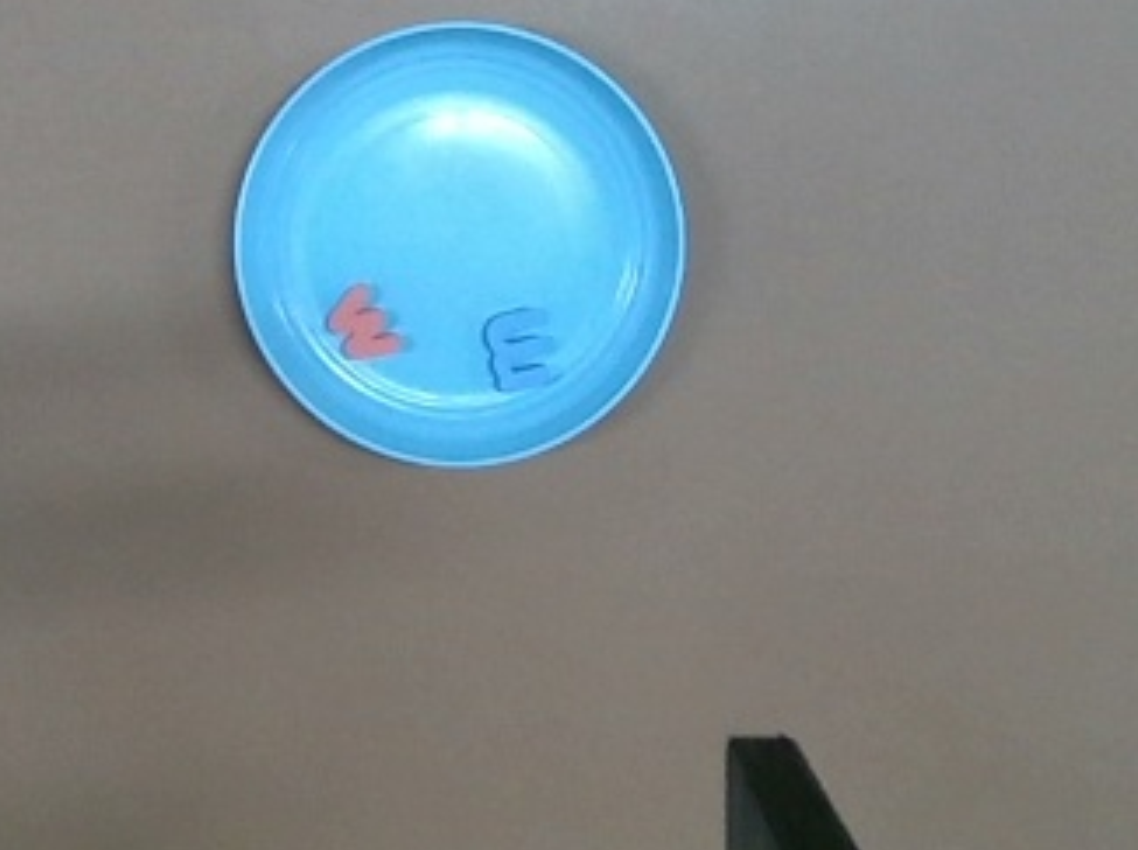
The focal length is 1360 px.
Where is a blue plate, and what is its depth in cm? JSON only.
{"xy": [463, 211], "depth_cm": 61.3}
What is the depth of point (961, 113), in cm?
61.0
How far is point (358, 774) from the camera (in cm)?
65.7
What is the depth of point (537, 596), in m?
0.643
